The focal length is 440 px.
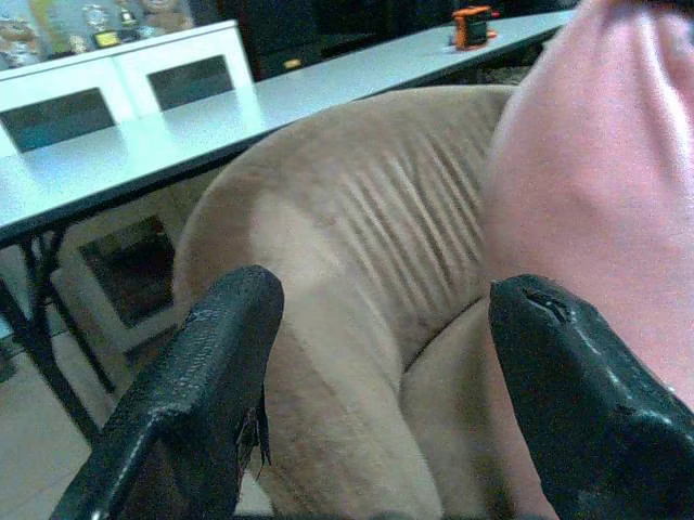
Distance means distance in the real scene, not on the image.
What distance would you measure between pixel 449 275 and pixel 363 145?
0.775 ft

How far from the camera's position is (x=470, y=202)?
70.4 cm

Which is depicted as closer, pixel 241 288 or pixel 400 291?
pixel 241 288

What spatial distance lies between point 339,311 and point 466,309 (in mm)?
338

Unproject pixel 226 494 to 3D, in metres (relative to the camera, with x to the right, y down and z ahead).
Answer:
(-0.020, 0.038, 0.070)

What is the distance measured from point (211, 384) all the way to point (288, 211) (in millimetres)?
455

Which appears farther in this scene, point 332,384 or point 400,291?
point 400,291

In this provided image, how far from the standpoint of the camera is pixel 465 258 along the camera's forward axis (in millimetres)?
701

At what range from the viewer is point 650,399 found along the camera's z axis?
0.202ft

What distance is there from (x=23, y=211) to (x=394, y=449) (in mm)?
540

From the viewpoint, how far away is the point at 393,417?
15.21 inches

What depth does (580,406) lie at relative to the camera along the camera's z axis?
67mm

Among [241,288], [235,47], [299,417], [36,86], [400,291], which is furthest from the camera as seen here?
[235,47]

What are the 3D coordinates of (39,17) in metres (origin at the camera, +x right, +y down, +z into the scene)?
(-0.824, -0.644, 1.165)

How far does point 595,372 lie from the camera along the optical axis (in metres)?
0.066

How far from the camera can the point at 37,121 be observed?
3.254ft

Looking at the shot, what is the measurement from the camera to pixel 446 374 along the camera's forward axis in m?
0.622
